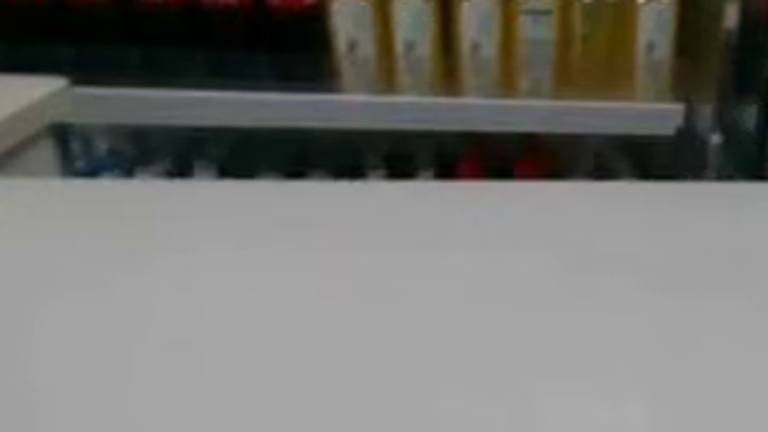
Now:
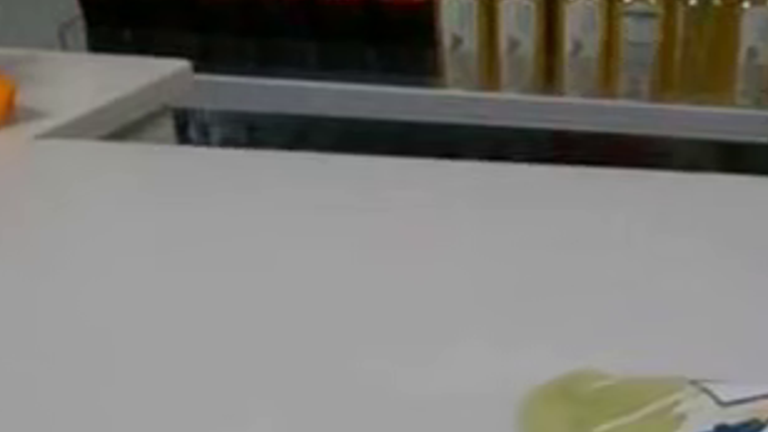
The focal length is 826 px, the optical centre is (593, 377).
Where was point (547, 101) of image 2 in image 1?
[448, 102]
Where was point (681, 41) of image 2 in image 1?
[579, 37]
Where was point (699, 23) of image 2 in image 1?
[596, 19]
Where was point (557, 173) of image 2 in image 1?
[460, 190]
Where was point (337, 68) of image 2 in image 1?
[228, 77]
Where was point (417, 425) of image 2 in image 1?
out of view
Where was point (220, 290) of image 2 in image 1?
[117, 340]
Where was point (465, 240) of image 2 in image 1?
[369, 269]
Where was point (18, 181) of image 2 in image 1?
out of view
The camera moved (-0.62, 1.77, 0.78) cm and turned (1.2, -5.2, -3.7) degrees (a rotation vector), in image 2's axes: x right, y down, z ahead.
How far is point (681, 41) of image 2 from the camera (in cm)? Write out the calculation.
In image 1: (579, 37)
Lens distortion: small
With the camera's turn undone = (579, 37) rotated by (-1.2, 5.2, 3.7) degrees = (675, 58)
Shift in y = 58 − 41 = 17 px
Pixels from centre = 58 − 377 = -319 px
Depth = (focal length × move down − pixels from centre × move ahead) ÷ shift = (826 × 1.77 − (-319) × 0.78) ÷ 17 = (1462.02 − (-248.82)) ÷ 17 = 1710.84 ÷ 17 = 100.6 cm
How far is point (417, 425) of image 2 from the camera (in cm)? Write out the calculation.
In image 1: out of view, so can't triangulate
Depth ≈ 29.5 cm
